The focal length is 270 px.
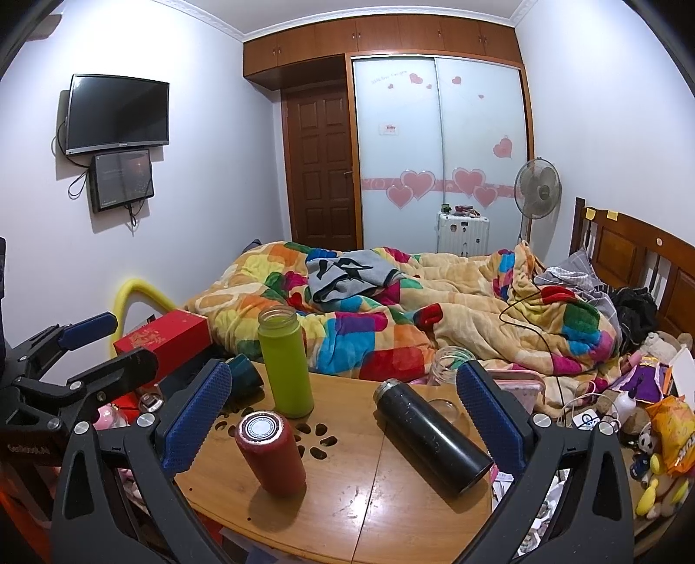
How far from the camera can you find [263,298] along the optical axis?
0.821 meters

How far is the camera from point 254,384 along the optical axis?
425mm

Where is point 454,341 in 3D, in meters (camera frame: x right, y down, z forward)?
(0.307, 0.143, 0.673)

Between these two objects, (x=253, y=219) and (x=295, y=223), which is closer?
(x=253, y=219)

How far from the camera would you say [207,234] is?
1792mm

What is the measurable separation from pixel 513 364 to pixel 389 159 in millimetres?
1894

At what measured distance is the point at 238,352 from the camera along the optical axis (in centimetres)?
72.6

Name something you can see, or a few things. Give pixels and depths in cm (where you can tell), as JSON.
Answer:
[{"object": "clear glass jar", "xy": [449, 368]}, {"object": "colourful quilt", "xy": [391, 312], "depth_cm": 76.7}, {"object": "lime green bottle", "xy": [285, 361], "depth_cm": 35.4}, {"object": "black flask", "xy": [430, 435], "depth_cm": 28.9}]

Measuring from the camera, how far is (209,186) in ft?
5.718

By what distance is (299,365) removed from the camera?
0.368 m

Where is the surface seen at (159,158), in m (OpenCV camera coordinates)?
(-1.112, -0.796, 1.225)

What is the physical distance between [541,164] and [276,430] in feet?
6.434

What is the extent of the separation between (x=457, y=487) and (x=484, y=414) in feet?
0.821

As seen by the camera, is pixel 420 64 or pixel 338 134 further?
pixel 338 134

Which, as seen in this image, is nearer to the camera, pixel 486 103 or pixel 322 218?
pixel 486 103

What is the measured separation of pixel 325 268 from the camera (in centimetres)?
101.5

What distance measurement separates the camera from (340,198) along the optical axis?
279.9 centimetres

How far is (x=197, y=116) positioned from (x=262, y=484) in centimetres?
213.5
